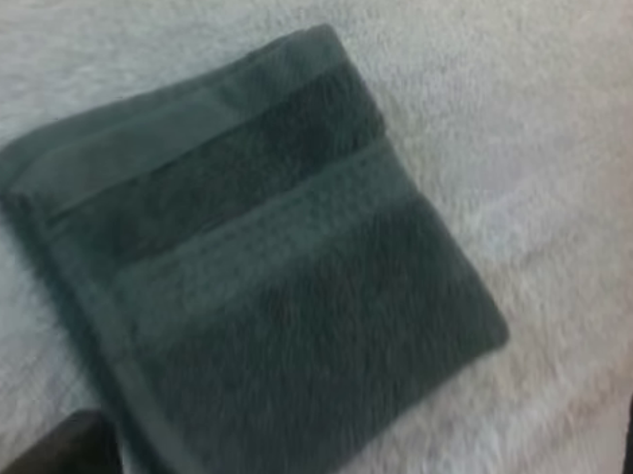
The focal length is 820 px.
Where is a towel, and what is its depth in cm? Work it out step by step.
Pixel: (249, 269)
Edge pixels: (151, 93), (356, 453)
Apparent size = √((356 − 151)² + (453 − 93)²) = 414 px
Real size ≈ 14.4 cm
Depth = focal length × real size / apparent size = 820 × 14.4 / 414 = 28.5 cm
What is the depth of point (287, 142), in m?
0.31
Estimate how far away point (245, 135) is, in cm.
30.3
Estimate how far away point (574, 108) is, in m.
0.43
